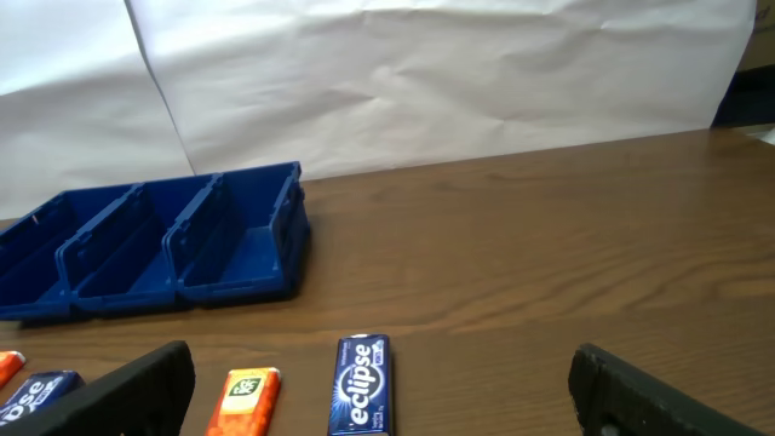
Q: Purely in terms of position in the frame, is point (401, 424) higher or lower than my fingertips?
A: lower
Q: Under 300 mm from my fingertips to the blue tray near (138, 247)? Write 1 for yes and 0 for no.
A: 0
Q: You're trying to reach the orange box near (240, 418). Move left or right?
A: left
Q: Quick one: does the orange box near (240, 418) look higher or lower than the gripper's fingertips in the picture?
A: lower
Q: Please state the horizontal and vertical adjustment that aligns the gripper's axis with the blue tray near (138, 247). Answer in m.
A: 0.287 left / 0.165 down
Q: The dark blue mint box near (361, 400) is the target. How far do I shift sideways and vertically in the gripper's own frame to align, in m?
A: 0.017 left / 0.149 down
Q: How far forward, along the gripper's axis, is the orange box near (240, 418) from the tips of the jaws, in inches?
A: 3.7
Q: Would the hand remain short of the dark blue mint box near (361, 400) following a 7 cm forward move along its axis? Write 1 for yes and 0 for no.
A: 1
